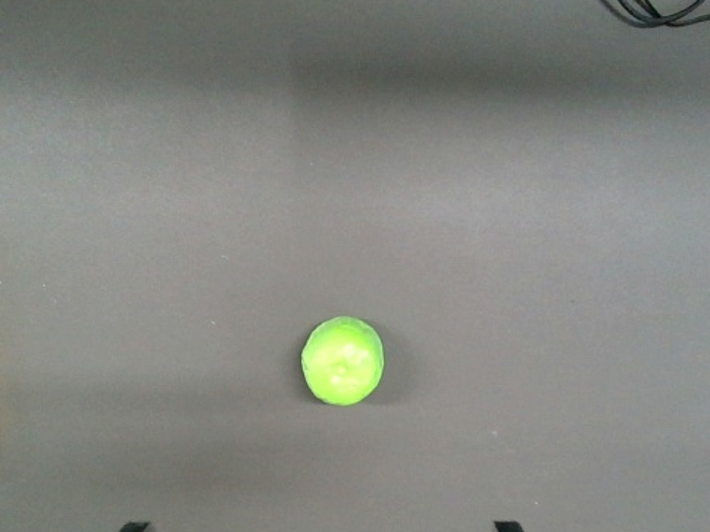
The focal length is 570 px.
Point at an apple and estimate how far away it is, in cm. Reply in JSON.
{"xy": [343, 362], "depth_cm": 46.8}
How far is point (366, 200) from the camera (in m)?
0.524
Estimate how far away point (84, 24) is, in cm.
50.3
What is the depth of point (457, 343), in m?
0.544
